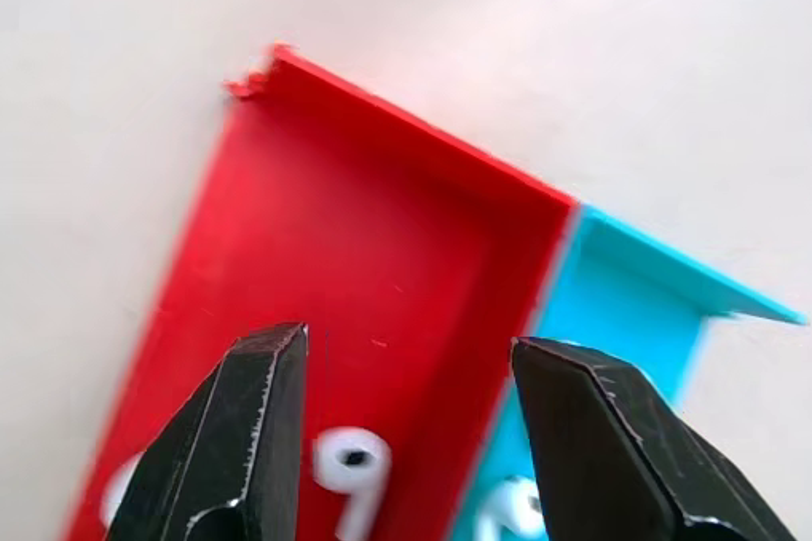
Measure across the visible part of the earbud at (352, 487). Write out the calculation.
True span ≈ 1.4 cm
Edges: (324, 487), (383, 487)
Span in pixels = 383 - 324 = 59 px
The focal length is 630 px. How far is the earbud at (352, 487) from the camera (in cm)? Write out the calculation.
Depth = focal length * true span / span in pixels = 630 * 1.4 / 59 = 14.9 cm
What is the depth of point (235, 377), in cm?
7.6
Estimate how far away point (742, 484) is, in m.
0.065
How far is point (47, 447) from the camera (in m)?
0.133
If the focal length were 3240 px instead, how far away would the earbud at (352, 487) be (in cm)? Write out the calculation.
Depth = focal length * true span / span in pixels = 3240 * 1.4 / 59 = 76.9 cm
